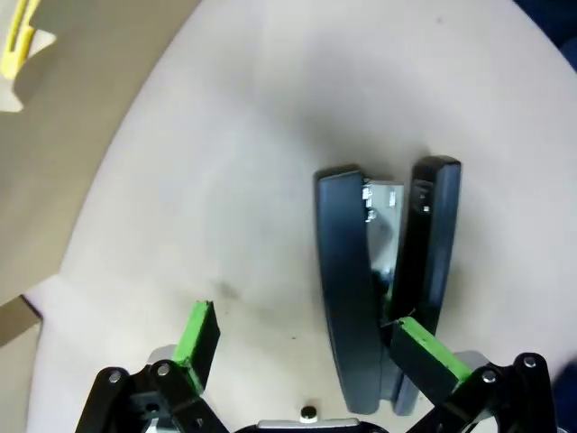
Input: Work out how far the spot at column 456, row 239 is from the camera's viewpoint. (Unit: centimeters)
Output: The depth is 14.3 cm.
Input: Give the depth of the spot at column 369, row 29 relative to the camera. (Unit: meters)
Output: Depth: 0.127 m.
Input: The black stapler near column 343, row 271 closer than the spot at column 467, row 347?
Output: yep
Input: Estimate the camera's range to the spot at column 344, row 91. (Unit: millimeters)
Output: Depth: 134 mm.
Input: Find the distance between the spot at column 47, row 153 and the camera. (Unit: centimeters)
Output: Somewhere near 10.7 cm.
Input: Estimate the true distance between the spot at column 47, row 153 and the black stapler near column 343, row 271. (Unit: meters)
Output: I'd say 0.131 m.
